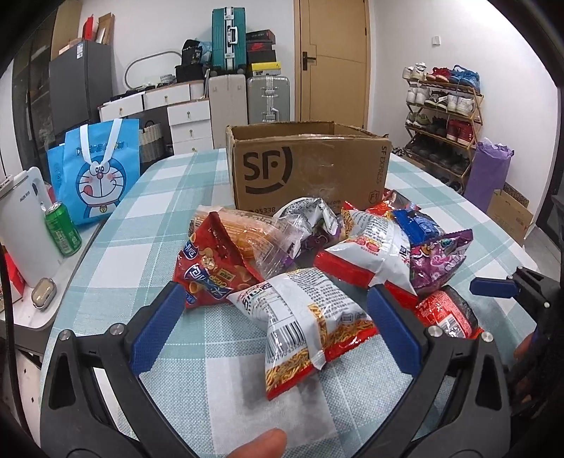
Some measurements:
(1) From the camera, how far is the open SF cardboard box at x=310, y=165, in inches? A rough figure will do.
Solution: Approximately 9 inches.
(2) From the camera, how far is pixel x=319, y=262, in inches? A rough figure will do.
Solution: Approximately 6 inches.
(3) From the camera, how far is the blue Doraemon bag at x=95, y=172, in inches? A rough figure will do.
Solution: Approximately 16 inches.
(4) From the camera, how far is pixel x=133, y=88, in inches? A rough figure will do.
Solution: Approximately 59 inches.
